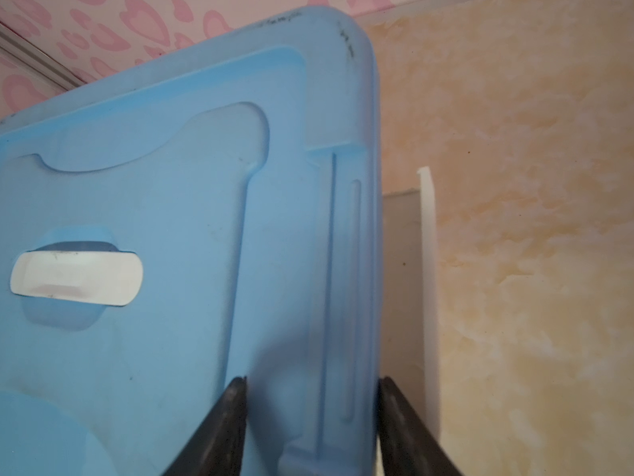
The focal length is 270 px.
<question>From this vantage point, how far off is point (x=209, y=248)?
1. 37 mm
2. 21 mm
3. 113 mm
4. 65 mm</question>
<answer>3. 113 mm</answer>
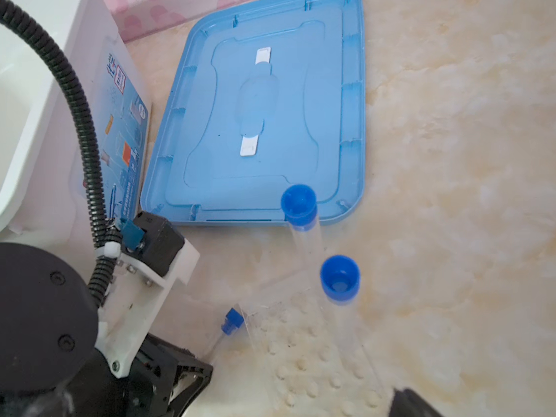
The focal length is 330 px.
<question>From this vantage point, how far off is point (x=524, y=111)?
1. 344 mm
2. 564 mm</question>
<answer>1. 344 mm</answer>
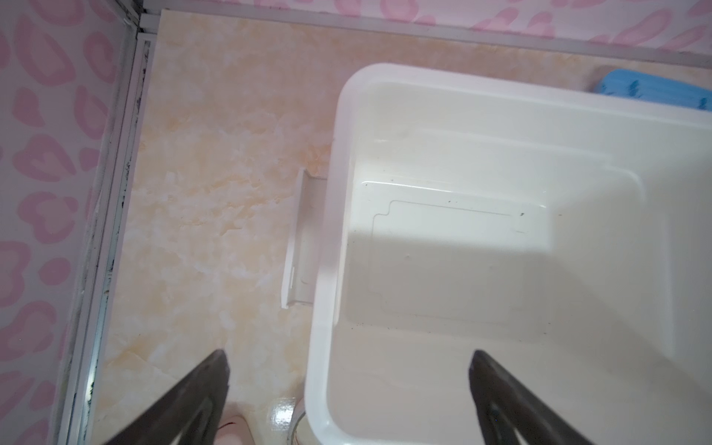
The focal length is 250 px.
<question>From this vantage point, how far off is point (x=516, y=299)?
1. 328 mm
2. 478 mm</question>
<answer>1. 328 mm</answer>
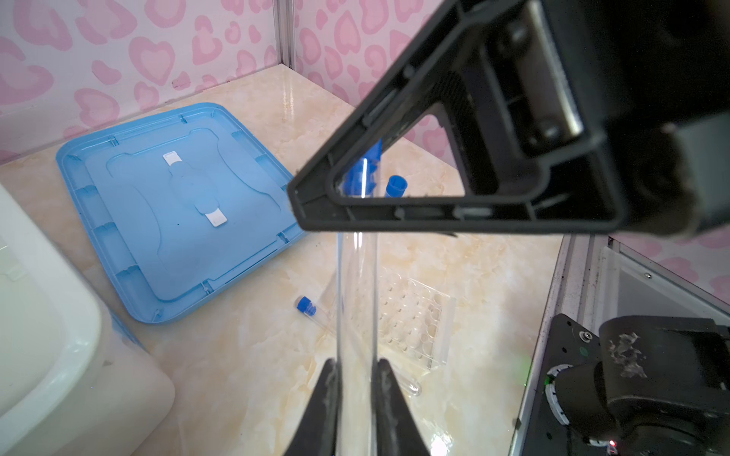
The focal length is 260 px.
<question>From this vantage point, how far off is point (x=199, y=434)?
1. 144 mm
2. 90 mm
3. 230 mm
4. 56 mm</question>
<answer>3. 230 mm</answer>
